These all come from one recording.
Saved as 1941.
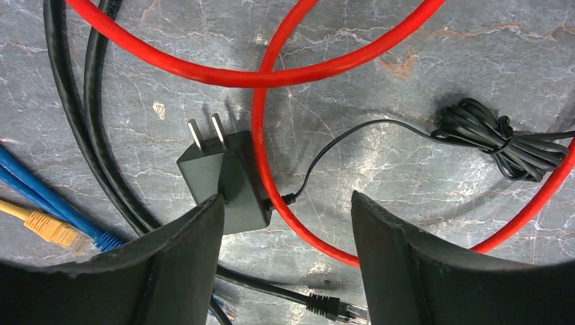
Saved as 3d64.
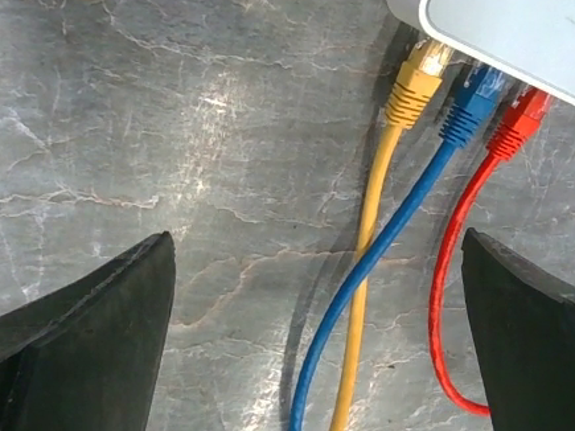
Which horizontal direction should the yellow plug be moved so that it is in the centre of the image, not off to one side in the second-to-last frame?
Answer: right
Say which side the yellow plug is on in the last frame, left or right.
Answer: right
